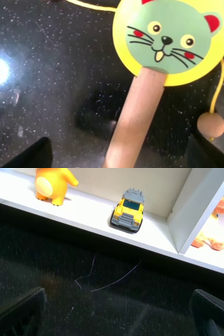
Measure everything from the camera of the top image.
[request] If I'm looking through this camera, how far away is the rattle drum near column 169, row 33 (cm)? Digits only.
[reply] 8
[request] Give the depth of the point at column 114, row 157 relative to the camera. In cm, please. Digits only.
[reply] 9
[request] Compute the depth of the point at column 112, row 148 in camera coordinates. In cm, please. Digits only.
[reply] 9
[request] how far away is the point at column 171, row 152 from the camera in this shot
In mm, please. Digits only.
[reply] 103
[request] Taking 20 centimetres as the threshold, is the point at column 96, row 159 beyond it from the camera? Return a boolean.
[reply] False
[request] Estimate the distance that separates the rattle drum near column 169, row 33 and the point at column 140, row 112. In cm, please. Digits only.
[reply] 4
